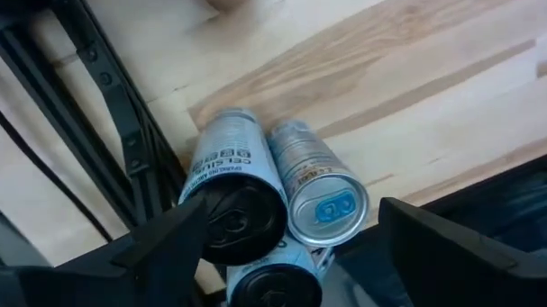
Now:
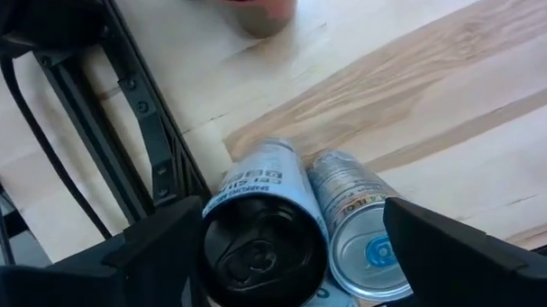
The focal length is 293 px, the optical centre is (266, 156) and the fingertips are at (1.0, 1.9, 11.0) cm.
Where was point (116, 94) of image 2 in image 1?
[72, 62]
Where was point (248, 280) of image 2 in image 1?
[225, 239]
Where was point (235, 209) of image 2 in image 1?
[214, 187]
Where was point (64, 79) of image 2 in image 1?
[13, 46]
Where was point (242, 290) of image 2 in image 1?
[221, 246]
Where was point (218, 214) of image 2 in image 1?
[201, 191]
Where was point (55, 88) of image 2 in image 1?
[3, 56]
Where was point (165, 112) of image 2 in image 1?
[128, 83]
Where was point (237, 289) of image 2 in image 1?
[216, 246]
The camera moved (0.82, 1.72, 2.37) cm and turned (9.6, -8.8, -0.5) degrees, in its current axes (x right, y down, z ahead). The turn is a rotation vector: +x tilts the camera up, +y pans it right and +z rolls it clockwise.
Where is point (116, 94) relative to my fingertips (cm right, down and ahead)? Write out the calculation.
Match in image 1: (72, 62)
Lens distortion: small
Without the rotation = (72, 62) rotated by (-9.6, 8.8, 0.5) degrees = (137, 118)
Disparity in y = 118 - 94 = 24 px
Pixels from centre = 118 - 156 = -38 px
Depth = (focal length · move down - pixels from centre · move ahead) / disparity = (293 · 1.72 - (-38) · 2.37) / 24 = (503.96 - (-90.06)) / 24 = 594.02 / 24 = 24.8 cm
Right of the camera = (x - centre x) · depth / focal length = (116 - 266) · 24.8 / 293 = -12.7 cm
Down from the camera = (y - centre y) · depth / focal length = (94 - 156) · 24.8 / 293 = -5.2 cm
From the fingertips = (right, down, depth) - fingertips = (-12.7, -5.2, 24.8) - (1.0, 1.9, 11.0) = (-13.7, -7.1, 13.8) cm
Between the fingers? no
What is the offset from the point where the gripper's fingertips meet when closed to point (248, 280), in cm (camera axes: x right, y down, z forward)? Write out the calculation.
Match in image 1: (225, 239)
Lens distortion: small
Without the rotation = (225, 239) rotated by (-9.6, 8.8, 0.5) degrees = (268, 294)
Disparity in x = 268 - 248 = 20 px
Pixels from centre = 268 - 266 = 2 px
Depth = (focal length · move right - pixels from centre · move ahead) / disparity = (293 · 0.82 - 2 · 2.37) / 20 = (240.26 - 4.74) / 20 = 235.52 / 20 = 11.8 cm
Right of the camera = (x - centre x) · depth / focal length = (248 - 266) · 11.8 / 293 = -0.7 cm
Down from the camera = (y - centre y) · depth / focal length = (280 - 156) · 11.8 / 293 = 5.0 cm
From the fingertips = (right, down, depth) - fingertips = (-0.7, 5.0, 11.8) - (1.0, 1.9, 11.0) = (-1.7, 3.1, 0.8) cm
Between the fingers? no
